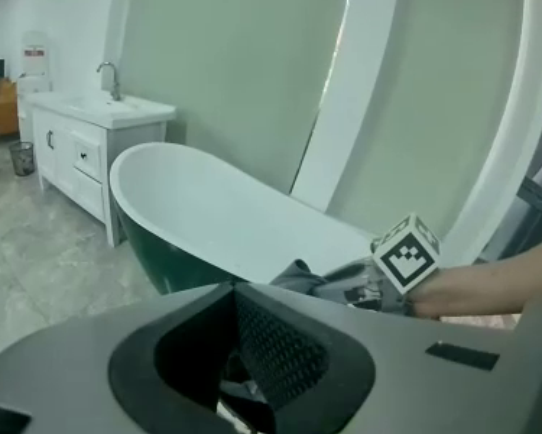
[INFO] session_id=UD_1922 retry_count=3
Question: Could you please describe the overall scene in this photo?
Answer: The photo shows a room with a pale stone-look floor, a white cabinet with a basin and tap, and a freestanding tub that is white inside and dark green outside. Pale green panels and white trim cover the wall behind. In the foreground there is grey and black equipment, and an arm with a black-and-white patterned marker cube at the wrist reaches in from the right.

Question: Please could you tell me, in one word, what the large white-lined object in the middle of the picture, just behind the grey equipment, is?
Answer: Bathtub

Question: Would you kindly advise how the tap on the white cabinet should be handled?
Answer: Gently, without forcing it.

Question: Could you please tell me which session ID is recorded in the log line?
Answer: The session ID recorded is UD_1922.

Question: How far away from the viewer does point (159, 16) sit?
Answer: ~0.991 meters

